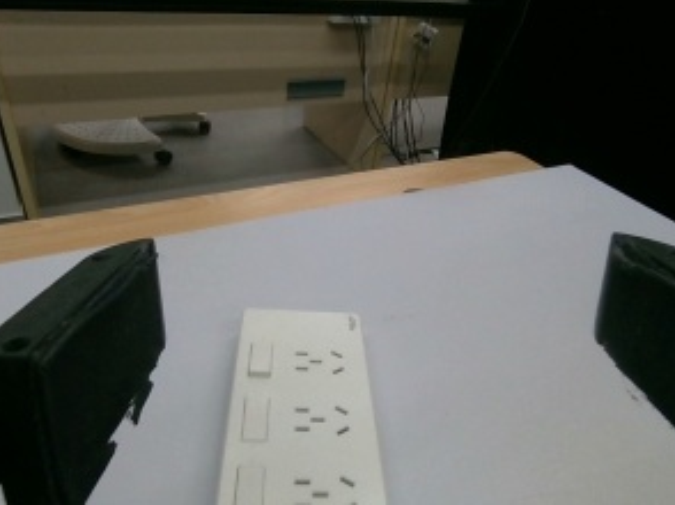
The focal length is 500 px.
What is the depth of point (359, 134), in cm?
191.5
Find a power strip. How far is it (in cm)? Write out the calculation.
Location: (299, 439)
Endpoints: (230, 407), (370, 407)
Span in pixels = 370 − 230 = 140 px
Physical span ≈ 8.3 cm
Depth = focal length × physical span ÷ span in pixels = 500 × 8.3 ÷ 140 = 29.6 cm
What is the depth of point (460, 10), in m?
1.347
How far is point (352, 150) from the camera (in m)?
1.989
